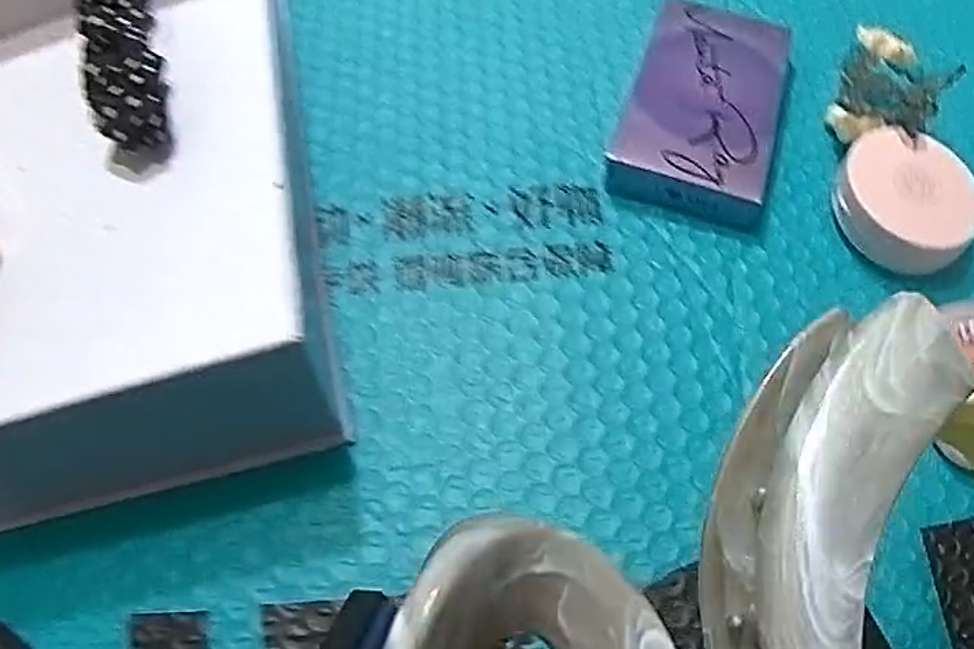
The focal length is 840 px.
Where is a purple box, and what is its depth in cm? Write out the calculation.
Pixel: (697, 122)
Opposite edges: (629, 94), (778, 131)
Size in pixels = sqrt((778 - 629)**2 + (131 - 94)**2) = 154 px
Actual size ~ 5.0 cm
Distance from the camera = focal length * actual size / size in pixels = 840 * 5.0 / 154 = 27.3 cm
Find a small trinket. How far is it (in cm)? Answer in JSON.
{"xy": [882, 74], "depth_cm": 26.5}
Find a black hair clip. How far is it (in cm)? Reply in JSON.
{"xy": [130, 67], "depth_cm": 23.9}
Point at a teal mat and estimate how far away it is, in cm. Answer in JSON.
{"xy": [493, 41], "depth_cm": 28.5}
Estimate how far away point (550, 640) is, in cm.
9.1
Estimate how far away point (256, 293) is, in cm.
23.5
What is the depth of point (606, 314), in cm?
24.6
